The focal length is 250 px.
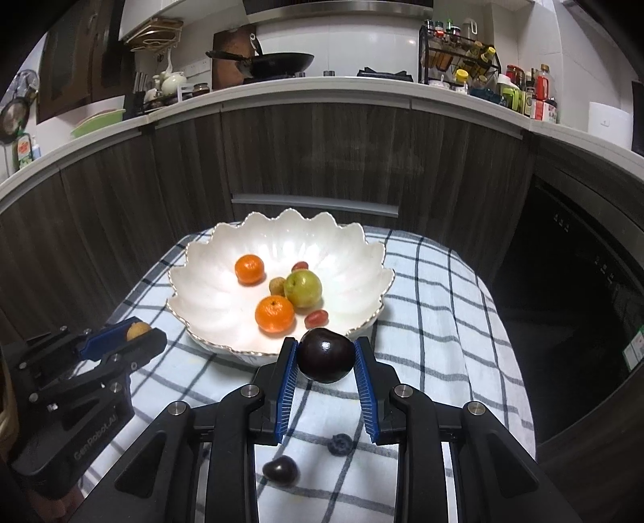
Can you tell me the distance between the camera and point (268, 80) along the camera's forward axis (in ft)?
2.30

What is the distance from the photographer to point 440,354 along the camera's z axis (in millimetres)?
260

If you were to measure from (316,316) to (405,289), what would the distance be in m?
0.15

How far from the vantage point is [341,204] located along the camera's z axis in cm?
76.1

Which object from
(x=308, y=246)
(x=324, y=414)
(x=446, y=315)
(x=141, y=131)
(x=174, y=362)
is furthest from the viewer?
(x=141, y=131)

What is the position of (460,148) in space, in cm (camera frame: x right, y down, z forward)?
(37.9, -36.8, 55.6)

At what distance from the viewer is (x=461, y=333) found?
281 millimetres

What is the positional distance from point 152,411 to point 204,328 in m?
0.12

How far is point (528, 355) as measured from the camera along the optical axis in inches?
20.50

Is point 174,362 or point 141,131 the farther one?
point 141,131

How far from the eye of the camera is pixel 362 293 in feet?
1.04

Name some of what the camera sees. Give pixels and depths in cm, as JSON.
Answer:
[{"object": "dark plum", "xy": [326, 355], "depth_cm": 10.8}, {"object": "blueberry", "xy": [339, 443], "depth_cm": 18.0}, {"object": "dark grape", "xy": [280, 470], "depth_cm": 15.2}]

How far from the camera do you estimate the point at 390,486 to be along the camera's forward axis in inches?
5.96

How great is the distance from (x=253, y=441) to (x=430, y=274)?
1.231ft

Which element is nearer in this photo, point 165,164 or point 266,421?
point 266,421

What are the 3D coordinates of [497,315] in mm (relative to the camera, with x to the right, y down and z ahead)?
(244, 53, 290)

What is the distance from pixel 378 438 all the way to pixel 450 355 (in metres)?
0.23

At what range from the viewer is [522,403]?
18.4 cm
